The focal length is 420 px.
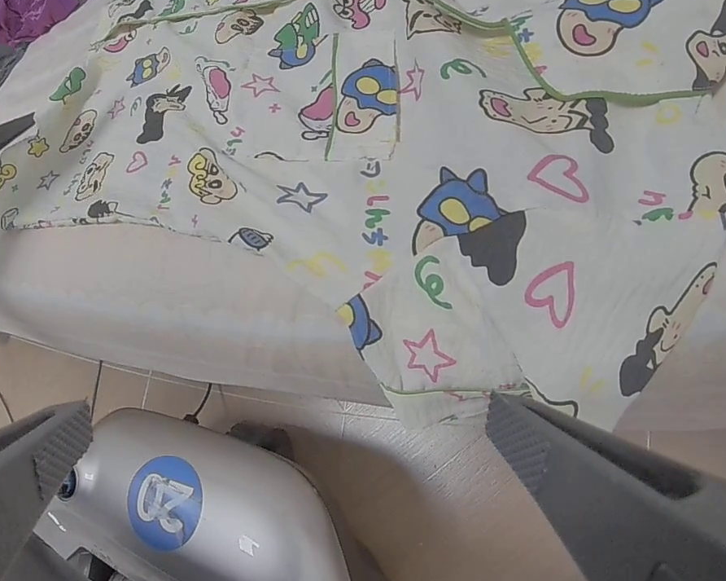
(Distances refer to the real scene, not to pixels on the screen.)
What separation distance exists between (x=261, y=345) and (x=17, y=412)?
985 millimetres

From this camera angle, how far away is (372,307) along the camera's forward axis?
19.5cm

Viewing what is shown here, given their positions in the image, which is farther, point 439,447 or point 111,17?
point 439,447

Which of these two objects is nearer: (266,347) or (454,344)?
(454,344)

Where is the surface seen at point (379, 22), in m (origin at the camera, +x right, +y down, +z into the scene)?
(0.016, -0.164, 0.230)

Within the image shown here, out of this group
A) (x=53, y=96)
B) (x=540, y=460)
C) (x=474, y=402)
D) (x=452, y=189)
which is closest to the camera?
(x=540, y=460)

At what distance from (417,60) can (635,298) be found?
0.154 meters

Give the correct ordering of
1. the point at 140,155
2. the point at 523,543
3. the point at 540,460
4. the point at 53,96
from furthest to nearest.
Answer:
the point at 523,543
the point at 53,96
the point at 140,155
the point at 540,460

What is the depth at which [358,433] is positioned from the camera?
590 millimetres

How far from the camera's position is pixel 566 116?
167mm

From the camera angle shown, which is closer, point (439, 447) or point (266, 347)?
point (266, 347)

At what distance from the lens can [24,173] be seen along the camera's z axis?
333 millimetres

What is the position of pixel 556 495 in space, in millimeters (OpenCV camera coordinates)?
(39, 42, 82)

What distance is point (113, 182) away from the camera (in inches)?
11.03

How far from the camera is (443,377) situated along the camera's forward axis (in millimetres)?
201

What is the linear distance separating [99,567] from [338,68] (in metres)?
0.580

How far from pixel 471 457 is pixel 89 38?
74.9 centimetres

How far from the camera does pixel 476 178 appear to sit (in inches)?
6.90

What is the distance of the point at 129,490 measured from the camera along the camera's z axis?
1.267 ft

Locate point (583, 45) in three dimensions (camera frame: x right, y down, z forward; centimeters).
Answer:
(10.8, -10.6, 16.7)

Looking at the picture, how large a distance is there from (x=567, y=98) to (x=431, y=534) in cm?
52.4

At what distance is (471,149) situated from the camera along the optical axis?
17.8cm

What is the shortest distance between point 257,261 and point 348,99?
0.105 meters
